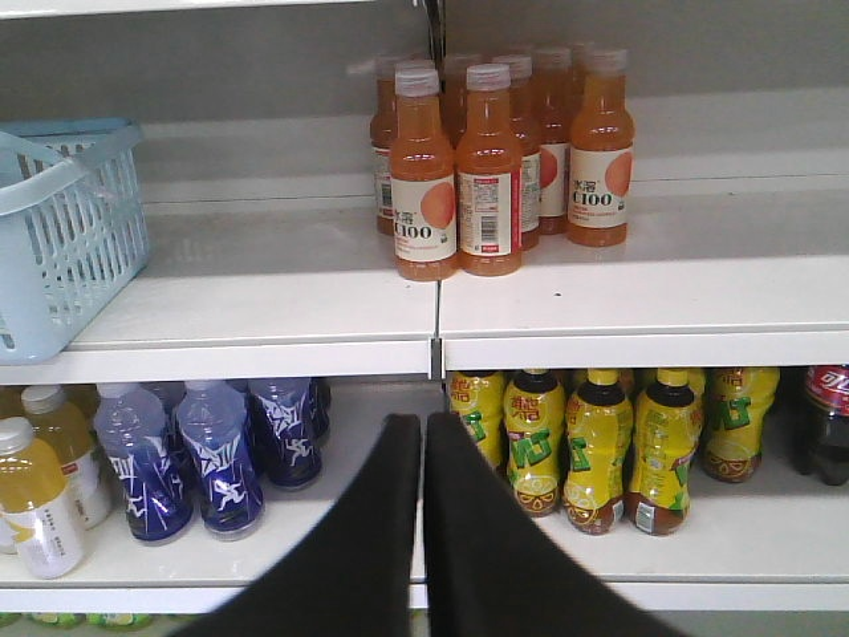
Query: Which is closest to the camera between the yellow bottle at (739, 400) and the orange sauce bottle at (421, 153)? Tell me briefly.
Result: The orange sauce bottle is nearer the lens.
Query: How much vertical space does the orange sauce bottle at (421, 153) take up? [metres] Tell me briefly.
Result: It stands 0.189 metres high.
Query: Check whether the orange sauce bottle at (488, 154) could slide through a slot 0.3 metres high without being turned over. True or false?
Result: true
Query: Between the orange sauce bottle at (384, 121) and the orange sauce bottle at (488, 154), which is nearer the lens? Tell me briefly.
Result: The orange sauce bottle at (488, 154) is in front.
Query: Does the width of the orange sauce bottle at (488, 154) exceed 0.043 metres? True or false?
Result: true
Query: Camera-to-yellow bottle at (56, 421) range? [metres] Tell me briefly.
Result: 0.714 metres from the camera.
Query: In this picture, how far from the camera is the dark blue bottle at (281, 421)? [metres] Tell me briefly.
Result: The dark blue bottle at (281, 421) sits about 0.779 metres away.
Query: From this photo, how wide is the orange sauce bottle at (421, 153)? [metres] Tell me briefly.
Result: Something like 0.057 metres.
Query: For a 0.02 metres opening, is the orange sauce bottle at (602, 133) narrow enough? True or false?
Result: false
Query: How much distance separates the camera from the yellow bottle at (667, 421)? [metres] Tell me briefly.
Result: About 0.660 metres.
